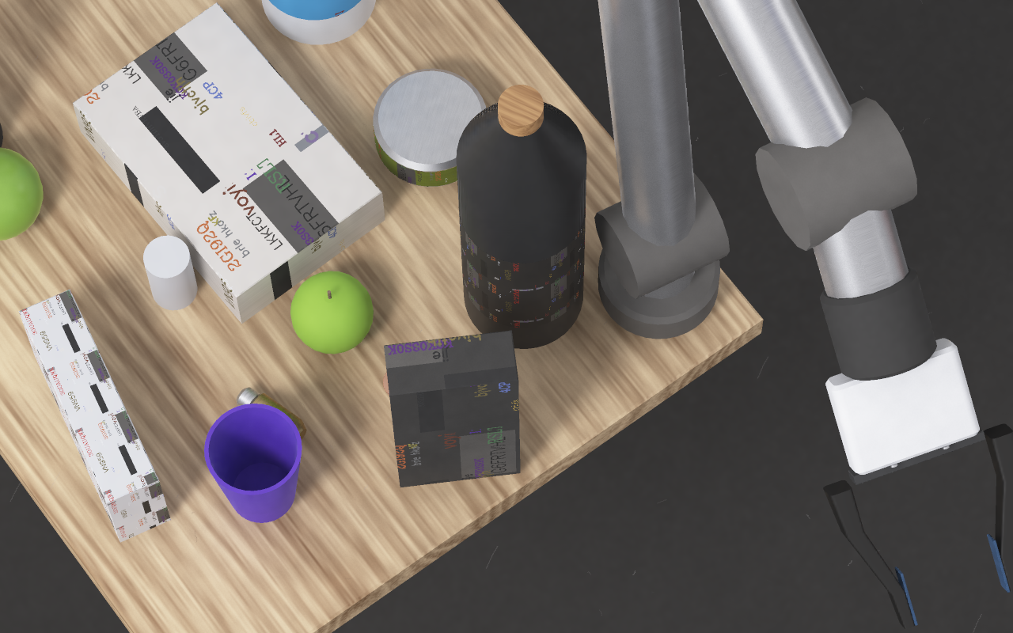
Tell me the depth offset from the spot at (819, 57) to the can seen at (424, 125). [cm]
Approximately 51 cm

Compute the depth of the spot at (128, 494) in camera coordinates. [cm]
Approximately 240 cm

Is it more than 400 cm from the camera to the box seen at (454, 407)? (yes/no)
No

Let me know the depth of the spot at (697, 298). [cm]
Approximately 251 cm

Where along the depth axis is the cup seen at (255, 460), counting from the camera? [cm]
Approximately 249 cm

depth from camera for the spot at (269, 495)
[cm]
Approximately 241 cm

What's the distance from my viewpoint to the spot at (244, 623)? [cm]
Approximately 245 cm

